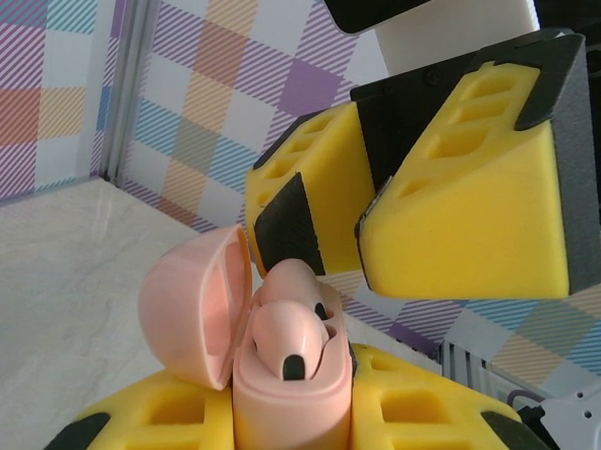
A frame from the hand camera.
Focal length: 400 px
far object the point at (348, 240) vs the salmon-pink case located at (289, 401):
the point at (348, 240)
